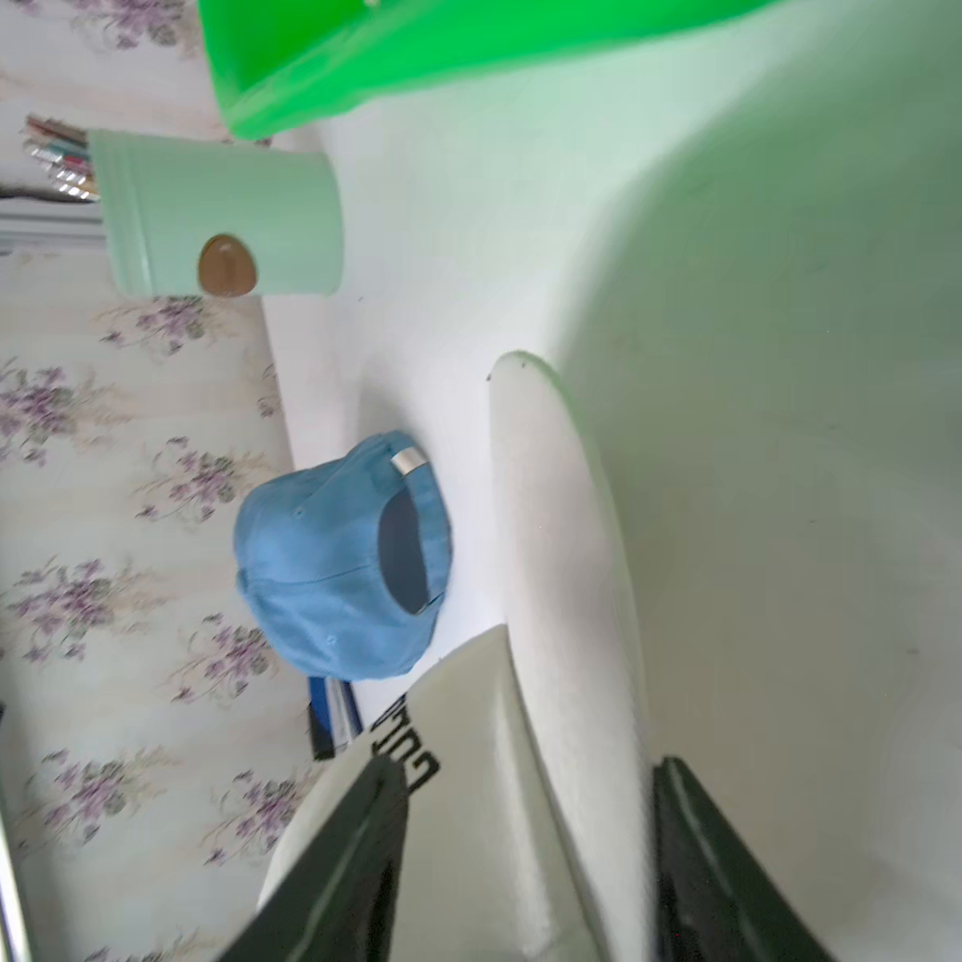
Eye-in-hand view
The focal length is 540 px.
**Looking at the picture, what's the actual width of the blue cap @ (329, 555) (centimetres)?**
14.3 centimetres

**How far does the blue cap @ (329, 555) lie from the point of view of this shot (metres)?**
0.332 metres

